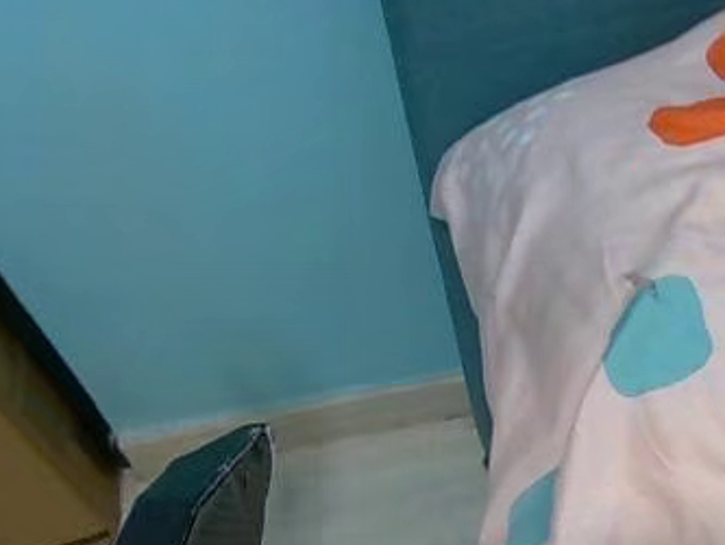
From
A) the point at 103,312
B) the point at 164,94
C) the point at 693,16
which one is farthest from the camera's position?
the point at 103,312

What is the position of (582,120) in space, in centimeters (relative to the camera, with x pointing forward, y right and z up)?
(48.5, 12.1, 8.3)

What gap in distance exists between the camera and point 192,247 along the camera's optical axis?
83.4 cm

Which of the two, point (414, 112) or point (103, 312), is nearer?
point (414, 112)

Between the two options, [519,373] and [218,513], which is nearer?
[218,513]

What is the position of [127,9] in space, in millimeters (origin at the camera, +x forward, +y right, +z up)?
(679, -167, 187)

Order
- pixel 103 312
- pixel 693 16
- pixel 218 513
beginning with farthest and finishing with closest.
pixel 103 312
pixel 693 16
pixel 218 513

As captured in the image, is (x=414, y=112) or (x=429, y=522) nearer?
(x=414, y=112)

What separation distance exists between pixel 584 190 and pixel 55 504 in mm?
687

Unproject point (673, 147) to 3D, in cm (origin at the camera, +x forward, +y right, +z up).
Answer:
(41.9, 14.9, 6.0)

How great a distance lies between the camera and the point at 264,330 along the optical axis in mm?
901

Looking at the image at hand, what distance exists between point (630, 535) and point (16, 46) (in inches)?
22.83

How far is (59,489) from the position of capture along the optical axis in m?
0.900

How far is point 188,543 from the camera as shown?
82 mm

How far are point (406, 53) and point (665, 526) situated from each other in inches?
15.41

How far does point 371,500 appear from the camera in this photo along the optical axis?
37.34 inches

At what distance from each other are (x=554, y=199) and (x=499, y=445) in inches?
5.07

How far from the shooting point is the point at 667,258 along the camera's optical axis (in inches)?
14.45

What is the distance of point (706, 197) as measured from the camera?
15.07 inches

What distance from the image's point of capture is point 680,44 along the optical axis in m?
0.511

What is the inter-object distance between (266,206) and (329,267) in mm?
88

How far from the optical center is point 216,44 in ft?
2.291

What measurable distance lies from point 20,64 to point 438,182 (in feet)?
1.076
